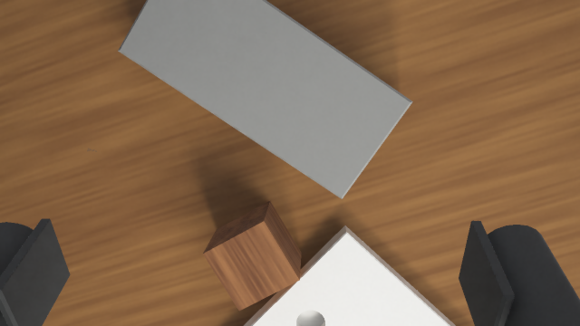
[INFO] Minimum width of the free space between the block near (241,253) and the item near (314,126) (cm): 2.4 centimetres
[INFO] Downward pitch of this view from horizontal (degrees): 78 degrees
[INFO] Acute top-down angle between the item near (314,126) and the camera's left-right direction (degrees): 34 degrees
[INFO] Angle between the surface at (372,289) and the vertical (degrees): 90 degrees
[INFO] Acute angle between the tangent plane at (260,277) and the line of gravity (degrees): 90 degrees
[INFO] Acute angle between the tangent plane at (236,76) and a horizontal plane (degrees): 0 degrees
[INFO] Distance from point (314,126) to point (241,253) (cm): 5.8 centimetres
